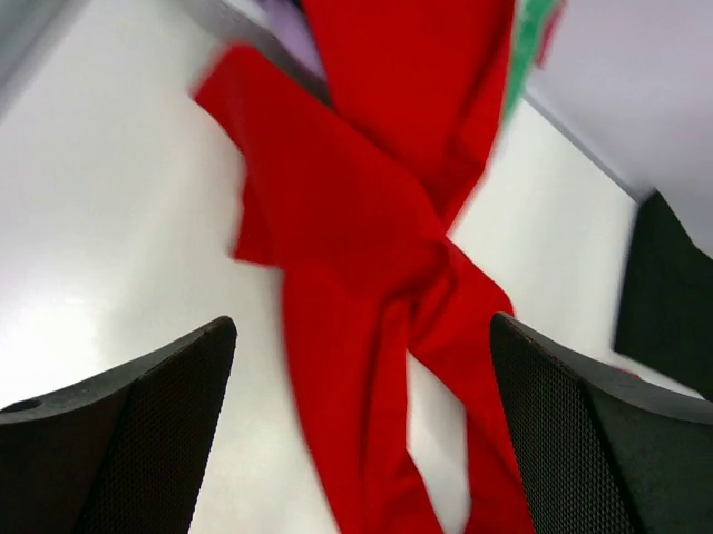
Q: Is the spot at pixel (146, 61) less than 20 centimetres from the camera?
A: no
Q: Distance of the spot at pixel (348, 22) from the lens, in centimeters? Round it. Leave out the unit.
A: 30
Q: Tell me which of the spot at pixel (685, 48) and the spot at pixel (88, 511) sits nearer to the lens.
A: spot at pixel (88, 511)
